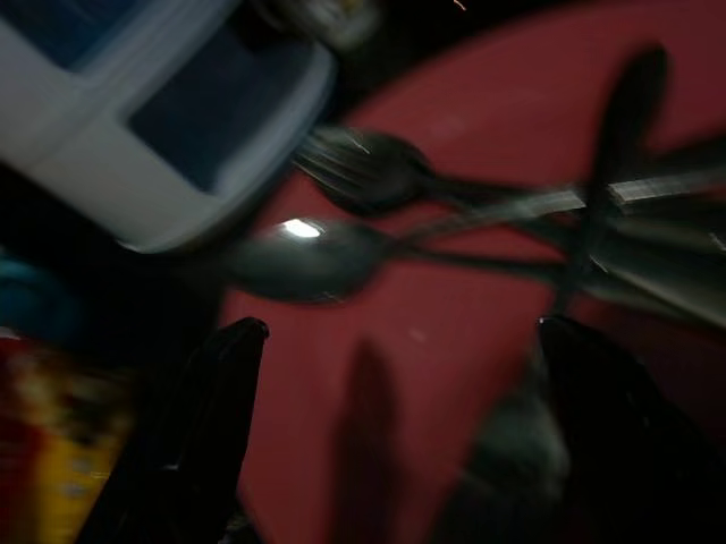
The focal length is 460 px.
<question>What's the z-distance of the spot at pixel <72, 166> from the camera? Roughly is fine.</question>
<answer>11 inches</answer>
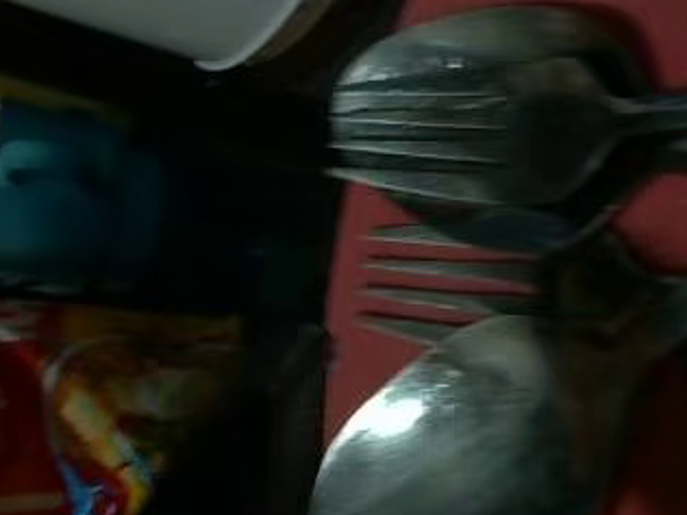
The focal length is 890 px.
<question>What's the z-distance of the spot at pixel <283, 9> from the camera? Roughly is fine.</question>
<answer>11 inches</answer>
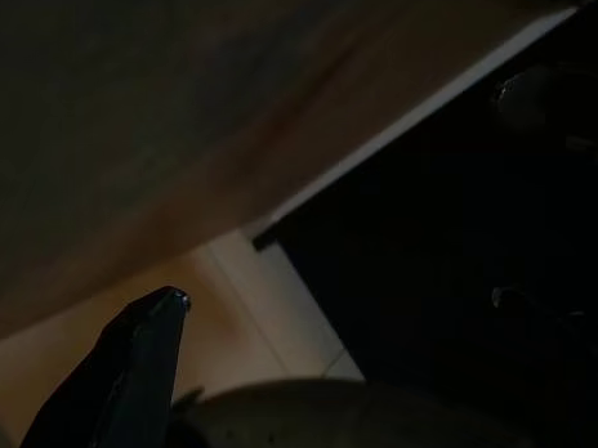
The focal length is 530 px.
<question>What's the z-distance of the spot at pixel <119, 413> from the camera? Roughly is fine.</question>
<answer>3 inches</answer>
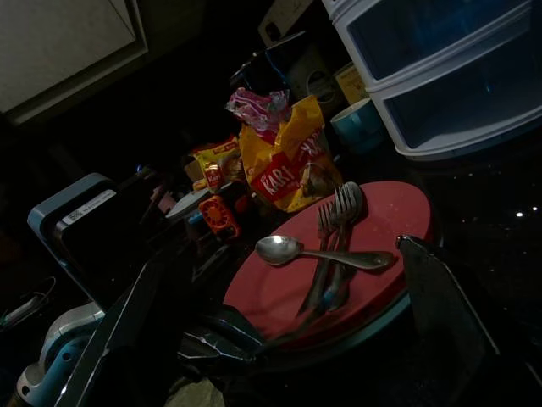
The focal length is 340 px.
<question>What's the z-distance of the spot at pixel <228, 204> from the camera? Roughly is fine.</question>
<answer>24 inches</answer>
